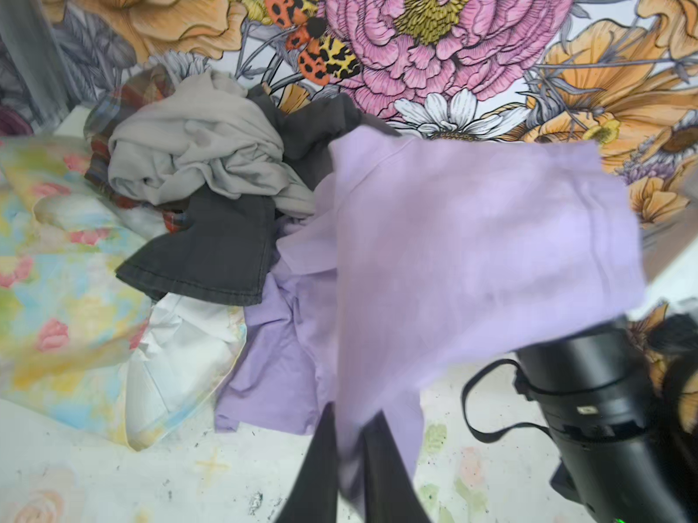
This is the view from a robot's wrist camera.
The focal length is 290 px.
<question>Do you have the pastel floral cloth in sight?</question>
<answer>Yes.</answer>
